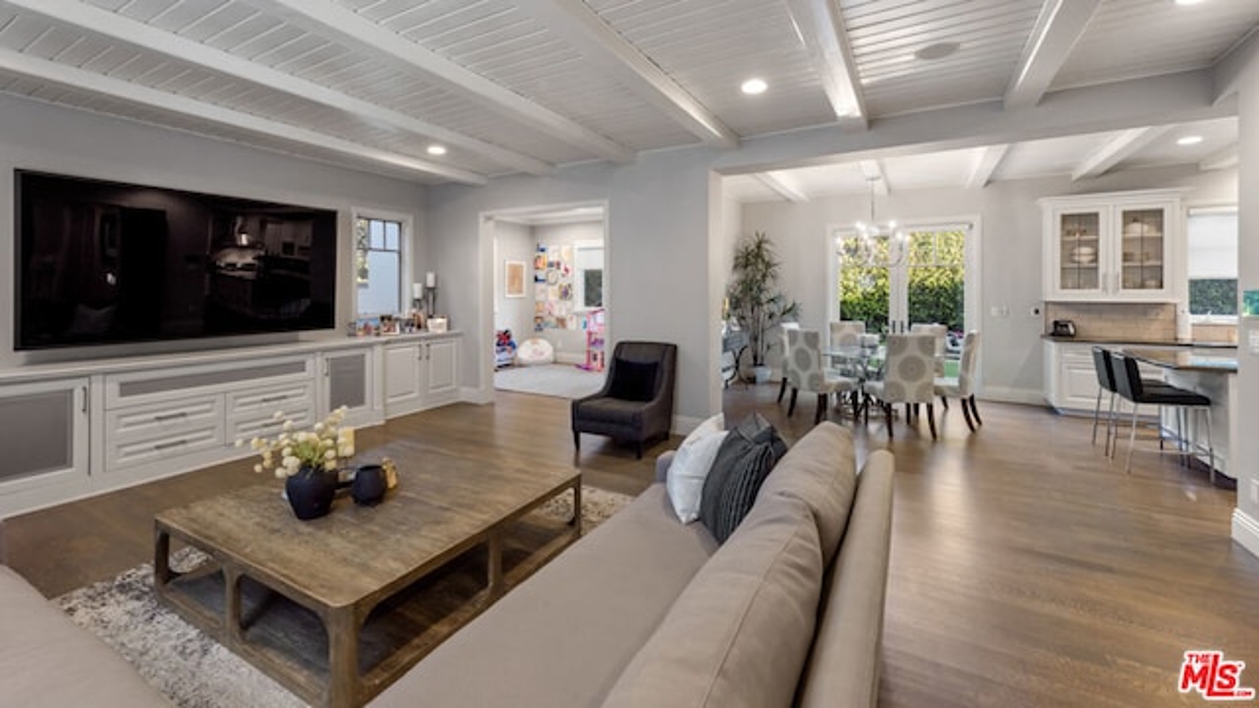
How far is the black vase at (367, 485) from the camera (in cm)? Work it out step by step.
Edges: (369, 464), (369, 506)
Physical size: about 18.1 cm
Size in the image = 506 - 464 = 42 px
Focal length: about 540 px
Depth = focal length * physical size / size in the image = 540 * 18.1 / 42 = 232.7 cm
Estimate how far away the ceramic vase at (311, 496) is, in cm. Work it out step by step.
Edges: (283, 487), (337, 487)
Physical size: about 21.6 cm
Size in the image = 337 - 283 = 54 px
Depth = focal length * physical size / size in the image = 540 * 21.6 / 54 = 216.0 cm
